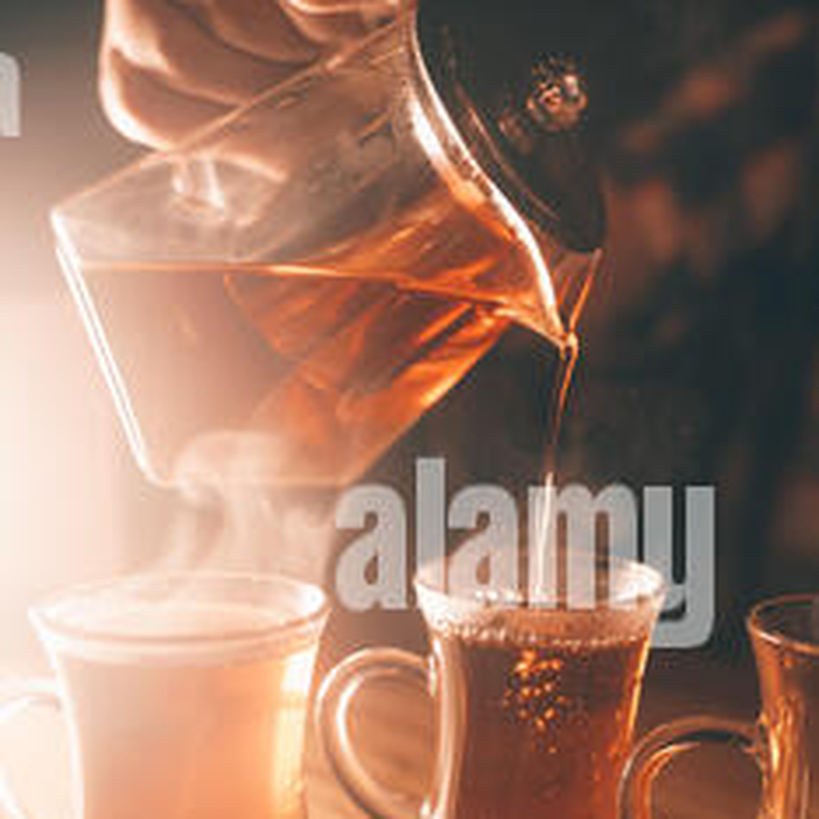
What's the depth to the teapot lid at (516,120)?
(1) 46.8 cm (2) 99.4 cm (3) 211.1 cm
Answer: 1
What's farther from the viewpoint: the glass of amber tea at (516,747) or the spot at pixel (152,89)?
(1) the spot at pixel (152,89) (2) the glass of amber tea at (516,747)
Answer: 1
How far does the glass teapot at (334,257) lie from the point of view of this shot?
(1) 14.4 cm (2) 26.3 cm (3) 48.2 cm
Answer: 3
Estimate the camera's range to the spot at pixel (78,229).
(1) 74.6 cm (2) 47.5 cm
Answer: 2
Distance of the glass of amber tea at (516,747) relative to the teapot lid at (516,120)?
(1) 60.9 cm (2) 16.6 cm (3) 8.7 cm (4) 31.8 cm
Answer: 2
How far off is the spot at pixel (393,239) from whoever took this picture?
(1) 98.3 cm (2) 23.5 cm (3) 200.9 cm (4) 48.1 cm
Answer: 4
